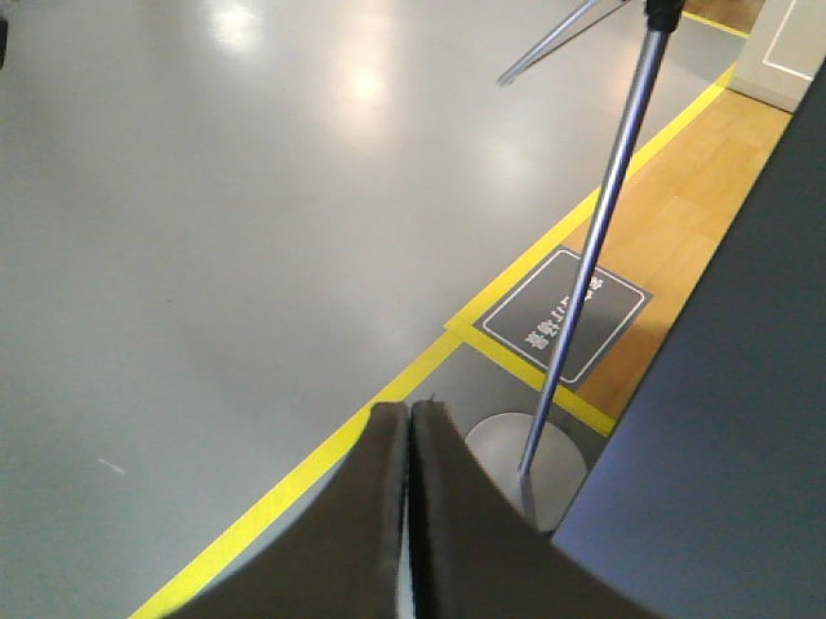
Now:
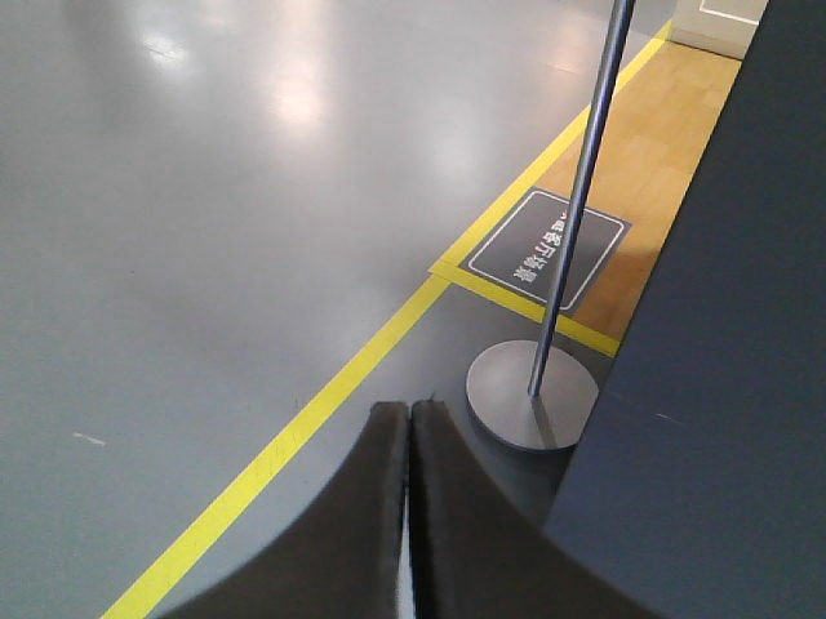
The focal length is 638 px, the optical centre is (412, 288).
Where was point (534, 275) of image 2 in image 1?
[546, 342]
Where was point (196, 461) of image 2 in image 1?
[205, 498]
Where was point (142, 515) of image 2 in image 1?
[151, 546]
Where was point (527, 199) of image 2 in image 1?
[552, 257]
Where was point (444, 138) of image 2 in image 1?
[481, 182]
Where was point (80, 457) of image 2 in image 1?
[104, 481]
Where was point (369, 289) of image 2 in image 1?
[385, 340]
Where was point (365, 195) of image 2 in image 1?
[396, 238]
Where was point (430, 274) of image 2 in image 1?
[444, 330]
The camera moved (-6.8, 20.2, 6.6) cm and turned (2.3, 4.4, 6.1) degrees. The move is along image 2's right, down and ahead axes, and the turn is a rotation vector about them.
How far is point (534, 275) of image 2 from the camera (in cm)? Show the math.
Same point in image 1: (546, 342)
Lens distortion: small
Corrected for the turn = (546, 342) rotated by (-2.3, -4.4, -6.1) degrees = (502, 355)
Disparity in y = 355 − 275 = 80 px
Pixels from centre = 355 − 288 = 67 px
Depth = (focal length × move down − pixels from centre × move ahead) / disparity = (638 × 20.2 − 67 × 6.6) / 80 = (12887.6 − 442.2) / 80 = 12445.4 / 80 = 155.6 cm
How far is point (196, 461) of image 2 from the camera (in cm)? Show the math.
Same point in image 1: (205, 498)
Lens distortion: small
Corrected for the turn = (205, 498) rotated by (-2.3, -4.4, -6.1) degrees = (172, 558)
Disparity in y = 558 − 461 = 97 px
Pixels from centre = 558 − 288 = 270 px
Depth = (focal length × move down − pixels from centre × move ahead) / disparity = (638 × 20.2 − 270 × 6.6) / 97 = (12887.6 − 1782) / 97 = 11105.6 / 97 = 114.5 cm
